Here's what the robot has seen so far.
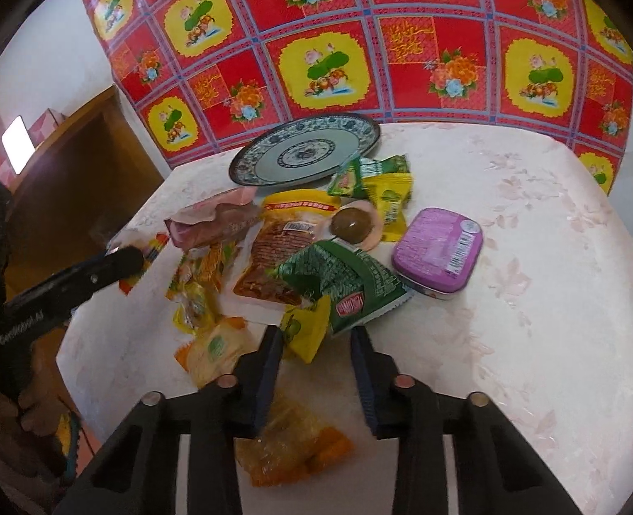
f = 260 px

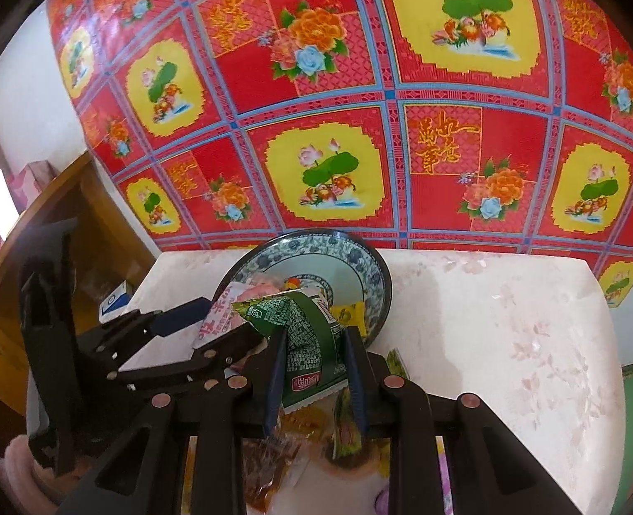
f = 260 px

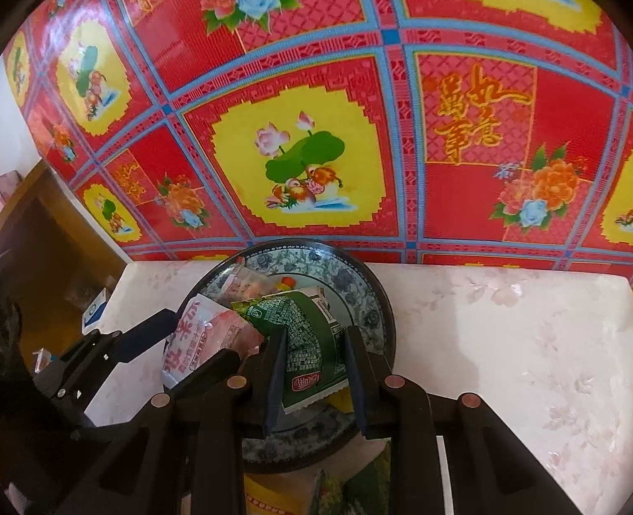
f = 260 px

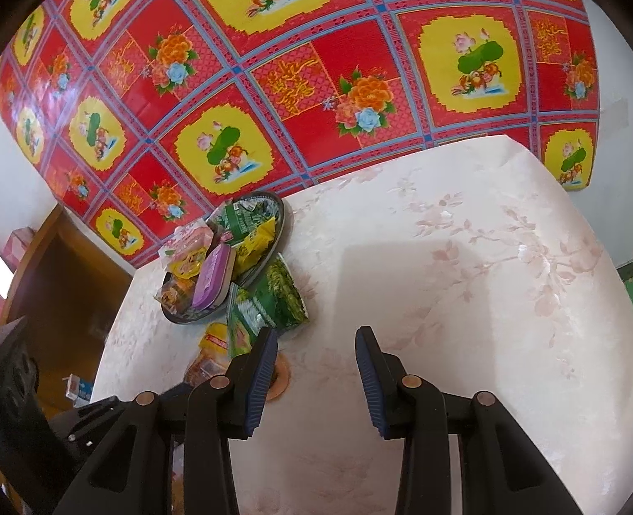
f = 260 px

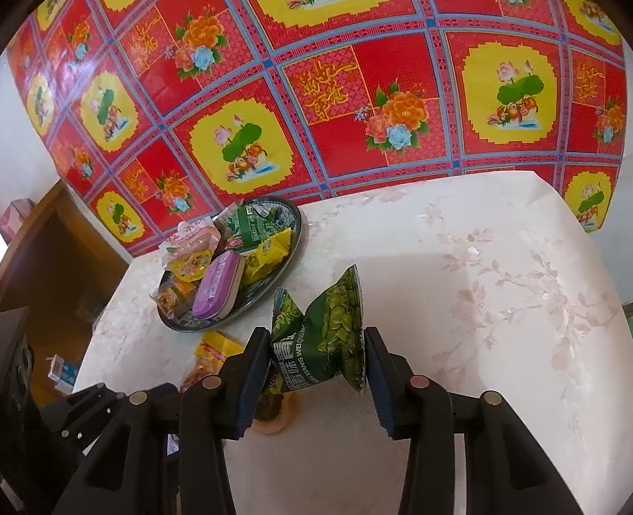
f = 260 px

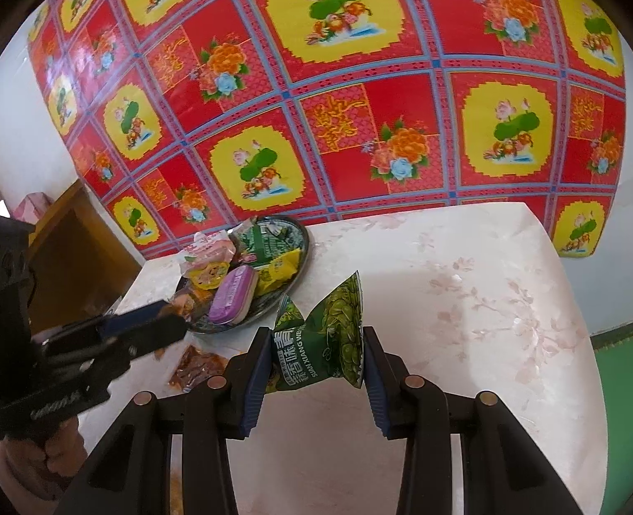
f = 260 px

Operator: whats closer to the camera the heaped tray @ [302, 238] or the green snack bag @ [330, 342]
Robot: green snack bag
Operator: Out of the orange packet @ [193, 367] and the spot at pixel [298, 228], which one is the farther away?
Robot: spot at pixel [298, 228]
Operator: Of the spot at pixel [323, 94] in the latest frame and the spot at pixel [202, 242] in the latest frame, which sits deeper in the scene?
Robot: spot at pixel [202, 242] in the latest frame
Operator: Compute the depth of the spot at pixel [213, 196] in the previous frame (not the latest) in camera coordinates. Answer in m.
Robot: 0.306
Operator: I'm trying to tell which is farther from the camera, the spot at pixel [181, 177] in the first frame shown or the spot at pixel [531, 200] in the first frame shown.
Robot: spot at pixel [181, 177] in the first frame shown
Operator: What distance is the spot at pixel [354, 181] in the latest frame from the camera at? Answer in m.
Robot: 0.275
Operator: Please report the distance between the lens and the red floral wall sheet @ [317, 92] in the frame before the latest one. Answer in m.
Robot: 0.198
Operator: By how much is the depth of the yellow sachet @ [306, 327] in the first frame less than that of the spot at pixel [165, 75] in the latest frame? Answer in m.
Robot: 0.086
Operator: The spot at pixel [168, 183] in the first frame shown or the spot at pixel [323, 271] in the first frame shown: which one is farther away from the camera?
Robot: spot at pixel [168, 183] in the first frame shown
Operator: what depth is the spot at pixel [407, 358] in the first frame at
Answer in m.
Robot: 0.115
